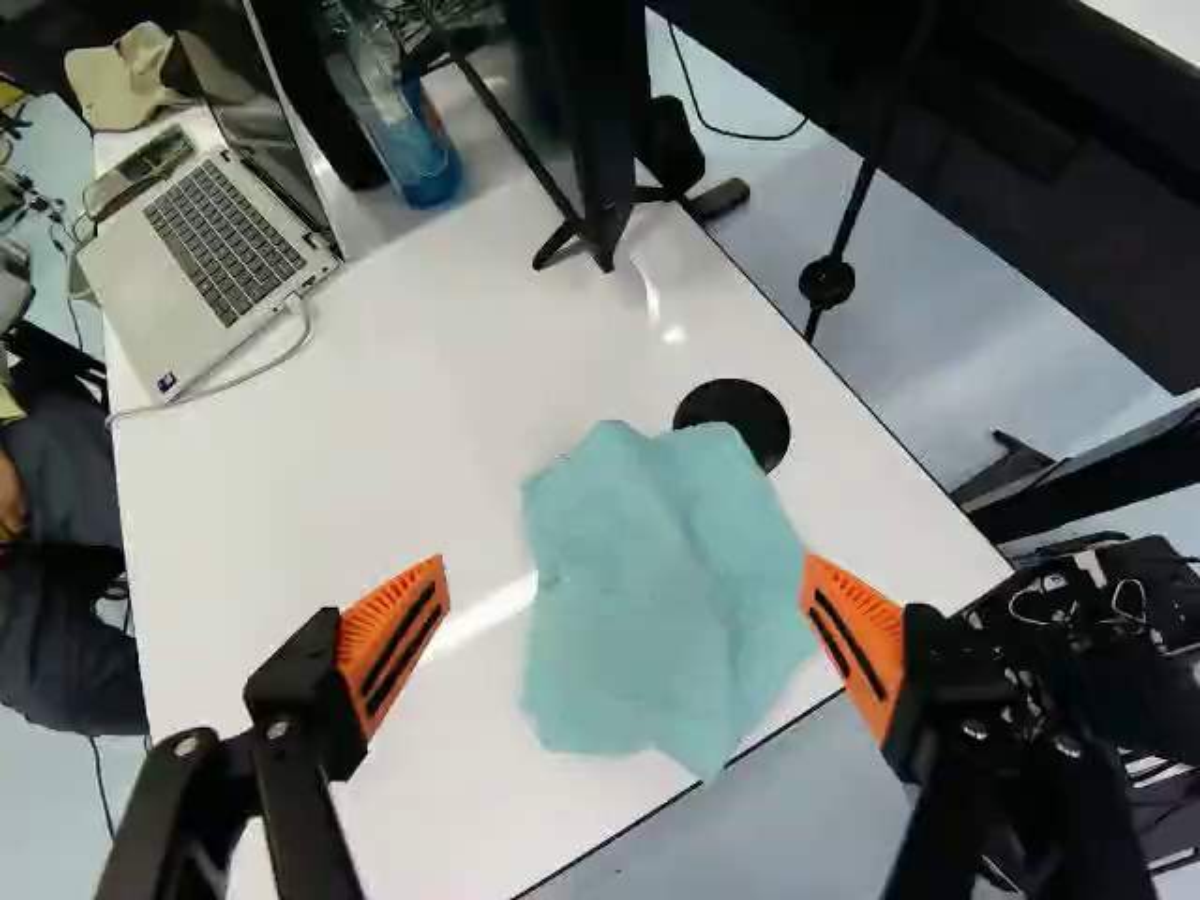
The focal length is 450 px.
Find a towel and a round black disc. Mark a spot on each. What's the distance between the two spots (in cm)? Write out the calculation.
Towel: pixel (657, 591), depth ≈ 27.2 cm
Round black disc: pixel (735, 420), depth ≈ 34.6 cm
Offset across the image ≈ 13.0 cm
Depth offset = 34.6 - 27.2 = 7.4 cm
Distance = √(offset across the image² + depth offset²) = √(13.0² + 7.4²) = 15.0 cm
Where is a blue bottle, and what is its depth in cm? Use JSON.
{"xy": [417, 147], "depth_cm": 42.9}
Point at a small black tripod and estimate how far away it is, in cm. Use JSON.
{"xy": [604, 216], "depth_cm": 32.9}
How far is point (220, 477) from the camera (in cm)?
39.3
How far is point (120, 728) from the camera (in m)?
0.675
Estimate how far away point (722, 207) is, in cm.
134.2
